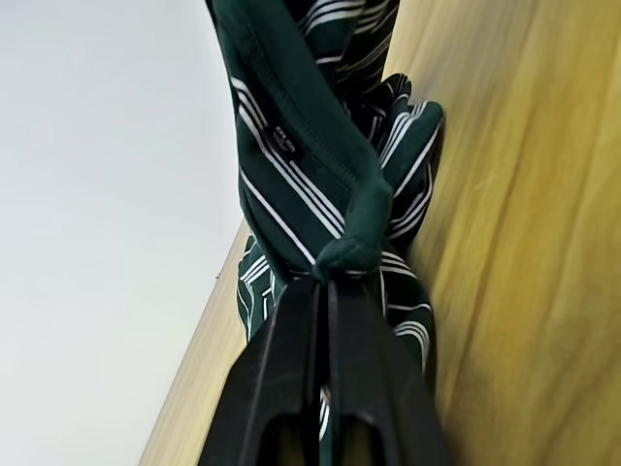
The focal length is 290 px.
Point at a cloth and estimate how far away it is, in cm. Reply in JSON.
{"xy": [340, 152], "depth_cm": 11.1}
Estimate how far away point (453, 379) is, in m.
0.095
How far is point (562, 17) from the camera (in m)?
0.113
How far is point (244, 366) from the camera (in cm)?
6.3
